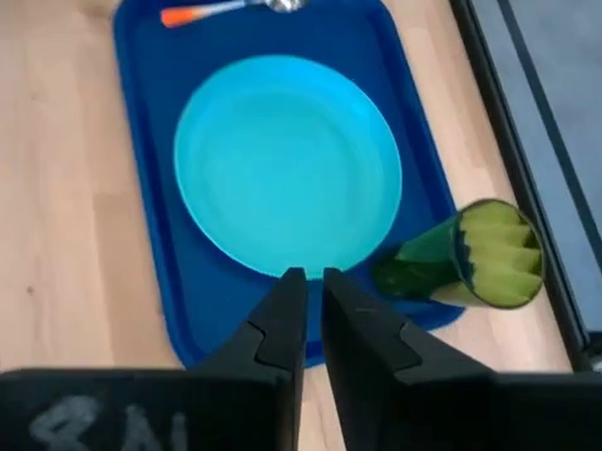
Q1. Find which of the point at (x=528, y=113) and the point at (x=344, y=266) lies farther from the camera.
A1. The point at (x=528, y=113), by depth.

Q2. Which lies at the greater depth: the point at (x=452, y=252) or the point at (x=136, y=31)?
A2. The point at (x=136, y=31), by depth.

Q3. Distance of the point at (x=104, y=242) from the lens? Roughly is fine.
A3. Close to 15 in.

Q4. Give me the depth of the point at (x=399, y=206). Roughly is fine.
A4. Estimated at 20 in.

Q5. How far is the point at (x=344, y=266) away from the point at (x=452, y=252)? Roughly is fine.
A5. Close to 5 in.

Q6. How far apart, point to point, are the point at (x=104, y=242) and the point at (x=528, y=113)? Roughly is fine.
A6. I'd say 74 in.

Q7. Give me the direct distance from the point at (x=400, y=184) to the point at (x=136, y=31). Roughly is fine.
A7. Roughly 14 in.

